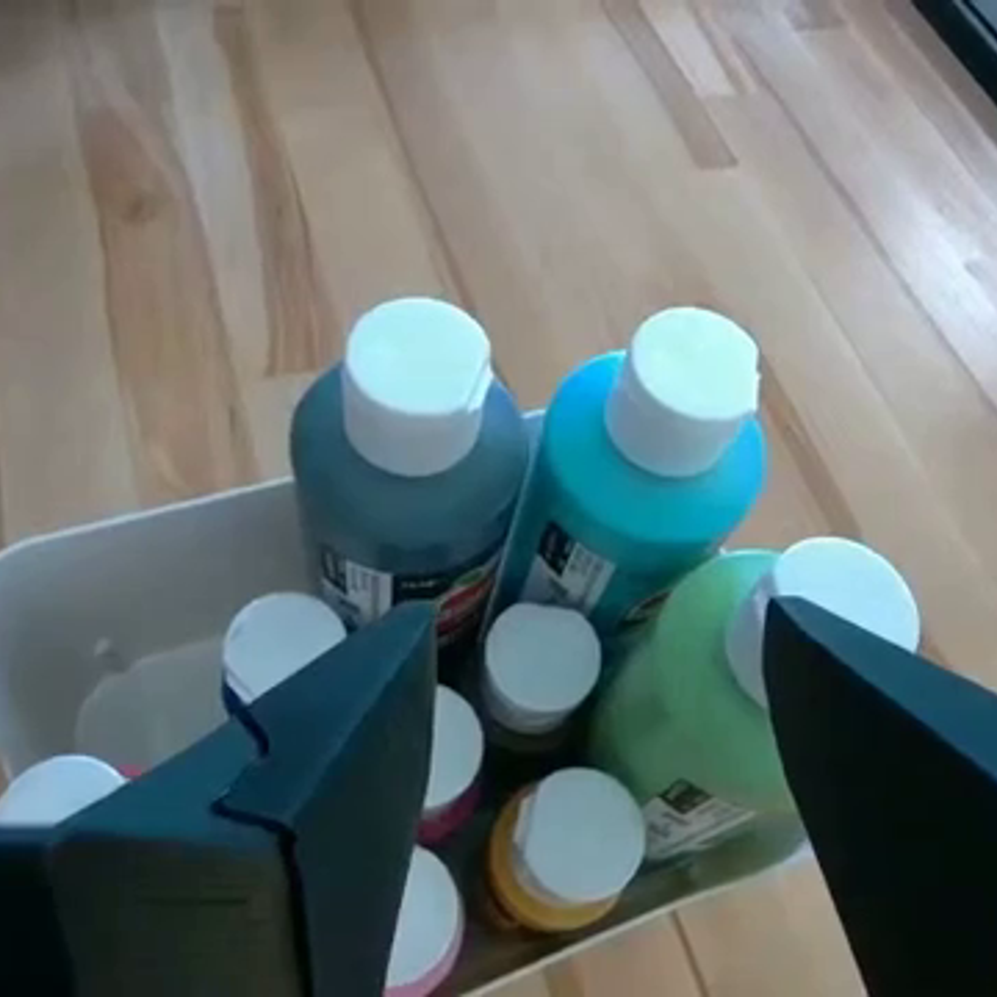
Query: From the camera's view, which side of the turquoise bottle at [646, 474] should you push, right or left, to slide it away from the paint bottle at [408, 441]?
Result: Left.
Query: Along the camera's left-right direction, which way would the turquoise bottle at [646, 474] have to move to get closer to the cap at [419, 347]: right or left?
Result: Left.
